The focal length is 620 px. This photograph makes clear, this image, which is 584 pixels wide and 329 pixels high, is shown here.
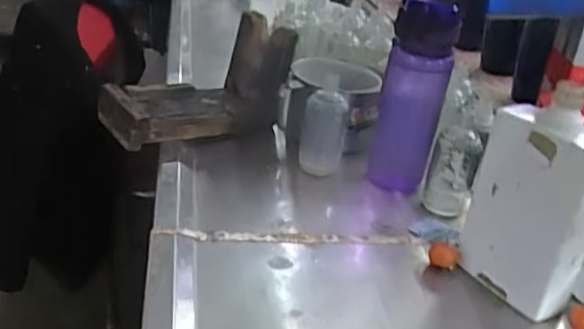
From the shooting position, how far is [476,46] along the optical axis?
120.6 cm

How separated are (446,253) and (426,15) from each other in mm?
278

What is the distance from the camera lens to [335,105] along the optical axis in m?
0.761

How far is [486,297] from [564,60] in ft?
0.806

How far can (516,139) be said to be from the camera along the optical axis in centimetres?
57.1

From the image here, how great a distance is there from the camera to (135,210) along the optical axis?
139.8 centimetres

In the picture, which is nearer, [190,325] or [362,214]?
[190,325]

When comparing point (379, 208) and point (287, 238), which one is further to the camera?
point (379, 208)

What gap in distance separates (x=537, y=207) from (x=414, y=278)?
14.8 centimetres

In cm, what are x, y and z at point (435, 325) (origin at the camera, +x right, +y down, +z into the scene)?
(14.6, 16.4, 63.3)

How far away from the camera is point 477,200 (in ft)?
2.038

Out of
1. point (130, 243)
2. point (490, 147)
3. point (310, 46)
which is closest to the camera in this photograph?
point (490, 147)

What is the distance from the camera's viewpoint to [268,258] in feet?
2.076

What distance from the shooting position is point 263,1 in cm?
153.6

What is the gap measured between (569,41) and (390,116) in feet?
0.771

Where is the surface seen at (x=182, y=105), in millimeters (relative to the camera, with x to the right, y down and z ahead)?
(-155, -84, 875)

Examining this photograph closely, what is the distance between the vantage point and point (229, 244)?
63.6 cm

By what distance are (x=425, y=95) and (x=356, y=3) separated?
54.5 cm

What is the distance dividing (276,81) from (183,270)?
0.354 metres

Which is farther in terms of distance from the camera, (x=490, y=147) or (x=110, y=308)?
(x=110, y=308)

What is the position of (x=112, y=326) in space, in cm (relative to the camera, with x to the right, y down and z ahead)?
(-43.1, 39.0, 149.9)

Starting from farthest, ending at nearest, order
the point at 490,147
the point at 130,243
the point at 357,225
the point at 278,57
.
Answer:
1. the point at 130,243
2. the point at 278,57
3. the point at 357,225
4. the point at 490,147

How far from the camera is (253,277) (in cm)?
62.5
